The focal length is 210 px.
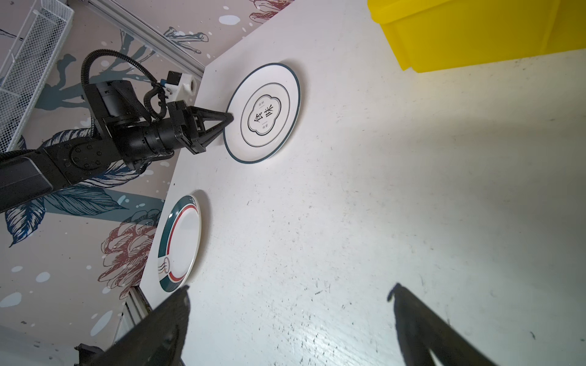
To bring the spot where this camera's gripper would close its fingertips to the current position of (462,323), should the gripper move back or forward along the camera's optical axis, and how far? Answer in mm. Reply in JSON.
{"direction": "forward", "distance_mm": 61}

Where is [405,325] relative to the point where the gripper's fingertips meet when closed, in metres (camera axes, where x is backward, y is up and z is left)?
(0.011, -0.005, -0.047)

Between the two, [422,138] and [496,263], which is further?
[422,138]

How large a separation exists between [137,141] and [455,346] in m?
0.456

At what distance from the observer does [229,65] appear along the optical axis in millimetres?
591

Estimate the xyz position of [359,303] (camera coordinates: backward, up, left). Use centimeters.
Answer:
(-20.5, -11.6, -6.7)

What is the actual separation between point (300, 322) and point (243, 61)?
0.550 m

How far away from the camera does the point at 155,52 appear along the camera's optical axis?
0.679 metres

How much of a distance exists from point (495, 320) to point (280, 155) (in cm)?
28.6

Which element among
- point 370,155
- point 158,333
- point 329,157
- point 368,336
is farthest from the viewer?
point 329,157

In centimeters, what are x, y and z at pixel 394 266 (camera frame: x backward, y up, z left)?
(-19.4, -7.6, -9.7)

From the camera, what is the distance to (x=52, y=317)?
540 mm

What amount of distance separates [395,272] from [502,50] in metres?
0.198

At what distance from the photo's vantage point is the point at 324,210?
26.0 cm

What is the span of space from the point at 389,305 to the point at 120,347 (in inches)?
7.85

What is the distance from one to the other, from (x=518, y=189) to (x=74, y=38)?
91.5cm

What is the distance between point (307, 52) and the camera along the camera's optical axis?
1.203 feet

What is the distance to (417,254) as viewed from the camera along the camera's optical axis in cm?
18.5

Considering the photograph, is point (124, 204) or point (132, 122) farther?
point (124, 204)

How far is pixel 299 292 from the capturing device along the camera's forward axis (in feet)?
0.831

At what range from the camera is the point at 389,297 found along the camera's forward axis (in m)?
0.190

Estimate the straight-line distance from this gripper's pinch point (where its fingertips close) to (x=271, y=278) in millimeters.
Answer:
211

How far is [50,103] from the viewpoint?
52.1cm

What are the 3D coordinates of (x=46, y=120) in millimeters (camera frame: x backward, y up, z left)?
(-520, 141, 620)

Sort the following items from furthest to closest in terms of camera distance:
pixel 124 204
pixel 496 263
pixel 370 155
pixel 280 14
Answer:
1. pixel 124 204
2. pixel 280 14
3. pixel 370 155
4. pixel 496 263

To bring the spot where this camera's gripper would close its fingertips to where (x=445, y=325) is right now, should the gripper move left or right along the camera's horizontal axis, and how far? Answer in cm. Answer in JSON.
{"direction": "right", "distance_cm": 5.3}
